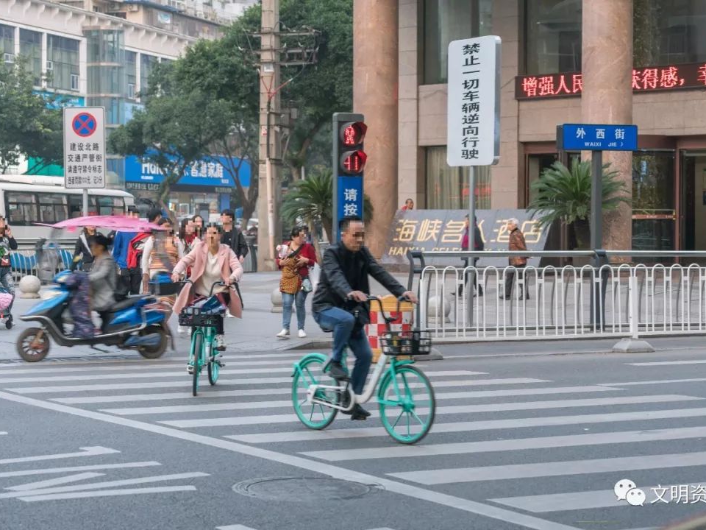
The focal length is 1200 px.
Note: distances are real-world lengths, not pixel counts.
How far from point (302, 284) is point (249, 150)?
5119cm

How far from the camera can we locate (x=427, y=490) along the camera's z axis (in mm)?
7240

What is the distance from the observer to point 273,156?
3682cm

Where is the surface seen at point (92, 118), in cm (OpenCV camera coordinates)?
(-410, -229, 1880)

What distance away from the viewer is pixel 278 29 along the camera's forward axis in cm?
3635

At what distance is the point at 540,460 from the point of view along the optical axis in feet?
26.9

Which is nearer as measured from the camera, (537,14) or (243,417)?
(243,417)

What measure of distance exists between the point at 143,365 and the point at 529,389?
4961 mm

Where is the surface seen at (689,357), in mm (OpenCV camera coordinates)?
(4298, 1179, 15255)

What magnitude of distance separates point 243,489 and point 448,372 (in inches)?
259

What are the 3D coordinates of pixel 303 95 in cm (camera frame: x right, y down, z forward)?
(-196, -670, 4729)

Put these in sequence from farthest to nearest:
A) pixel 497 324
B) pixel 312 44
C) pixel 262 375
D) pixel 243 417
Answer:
1. pixel 312 44
2. pixel 497 324
3. pixel 262 375
4. pixel 243 417

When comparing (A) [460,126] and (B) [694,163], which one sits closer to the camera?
(A) [460,126]

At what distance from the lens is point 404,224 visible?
96.5ft

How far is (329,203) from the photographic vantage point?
3005 centimetres

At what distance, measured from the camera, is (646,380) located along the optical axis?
12744 mm

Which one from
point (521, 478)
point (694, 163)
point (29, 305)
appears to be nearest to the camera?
point (521, 478)

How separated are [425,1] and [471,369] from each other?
22.1 metres

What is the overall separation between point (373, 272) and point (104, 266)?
611 centimetres

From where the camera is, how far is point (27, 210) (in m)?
40.7

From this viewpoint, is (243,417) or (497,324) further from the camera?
(497,324)

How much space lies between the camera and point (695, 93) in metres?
29.9

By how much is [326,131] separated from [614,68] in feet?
115
